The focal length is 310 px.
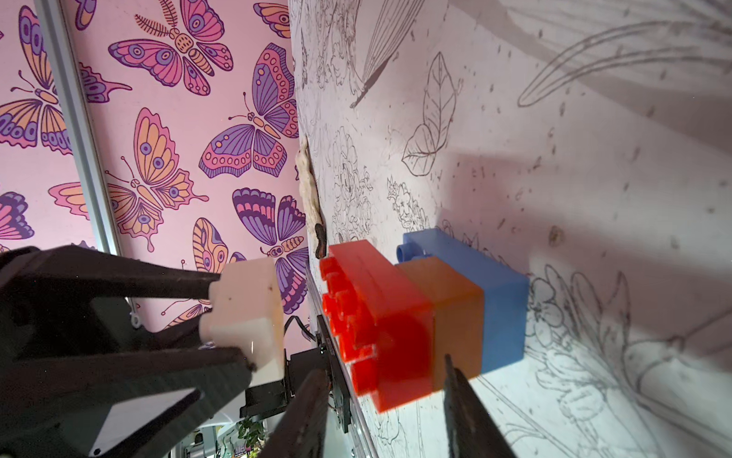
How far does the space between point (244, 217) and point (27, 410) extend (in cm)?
68.0

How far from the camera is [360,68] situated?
24.4cm

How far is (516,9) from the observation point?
0.313 feet

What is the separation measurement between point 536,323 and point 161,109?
2.428ft

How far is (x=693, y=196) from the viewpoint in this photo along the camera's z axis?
6.1 centimetres

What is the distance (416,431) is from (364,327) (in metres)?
0.177

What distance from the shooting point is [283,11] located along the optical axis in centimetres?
64.0

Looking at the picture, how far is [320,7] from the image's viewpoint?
0.343m

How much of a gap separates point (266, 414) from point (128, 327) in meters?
0.383

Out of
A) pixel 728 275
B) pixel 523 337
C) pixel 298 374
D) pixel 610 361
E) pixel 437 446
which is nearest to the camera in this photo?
pixel 728 275

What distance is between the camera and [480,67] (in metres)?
0.115

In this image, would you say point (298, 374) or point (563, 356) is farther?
point (298, 374)

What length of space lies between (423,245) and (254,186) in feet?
2.144

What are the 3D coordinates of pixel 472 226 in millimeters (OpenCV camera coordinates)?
(47, -1, 134)

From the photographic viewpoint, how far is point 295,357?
21.09 inches

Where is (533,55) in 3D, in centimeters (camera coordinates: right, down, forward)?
(5.3, -5.1, 9.2)

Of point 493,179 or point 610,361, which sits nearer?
point 610,361

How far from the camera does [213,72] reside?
63.6cm

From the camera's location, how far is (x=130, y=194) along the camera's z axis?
0.657 m

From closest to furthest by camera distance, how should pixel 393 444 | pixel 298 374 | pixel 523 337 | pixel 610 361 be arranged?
1. pixel 610 361
2. pixel 523 337
3. pixel 393 444
4. pixel 298 374

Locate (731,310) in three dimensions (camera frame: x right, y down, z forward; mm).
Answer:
(72, 15, 59)

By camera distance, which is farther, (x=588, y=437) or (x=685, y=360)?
(x=588, y=437)

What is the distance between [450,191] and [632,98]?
8.2 centimetres
